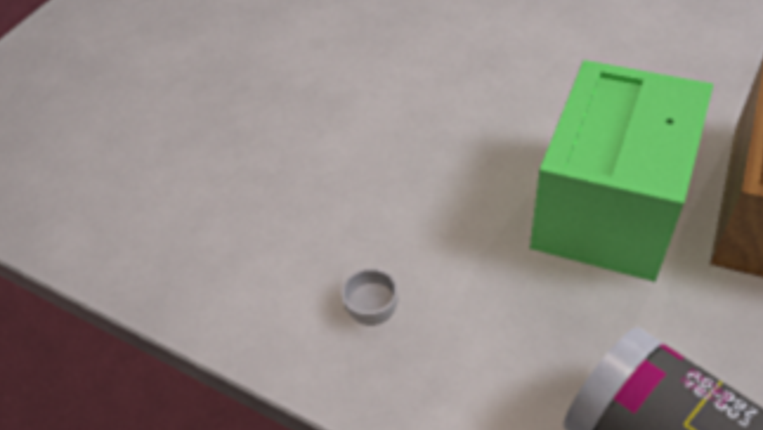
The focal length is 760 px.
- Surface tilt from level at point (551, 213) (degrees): 90 degrees
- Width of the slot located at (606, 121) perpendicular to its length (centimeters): 2.7 centimeters
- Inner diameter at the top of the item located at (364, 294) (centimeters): 3.2 centimeters
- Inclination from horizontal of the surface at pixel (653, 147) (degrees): 0 degrees
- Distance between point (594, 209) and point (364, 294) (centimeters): 15.1 centimeters
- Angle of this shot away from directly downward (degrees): 40 degrees
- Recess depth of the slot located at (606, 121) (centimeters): 0.5 centimeters
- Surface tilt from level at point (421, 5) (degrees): 0 degrees
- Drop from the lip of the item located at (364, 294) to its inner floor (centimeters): 1.3 centimeters
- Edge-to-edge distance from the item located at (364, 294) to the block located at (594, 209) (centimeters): 9.4 centimeters
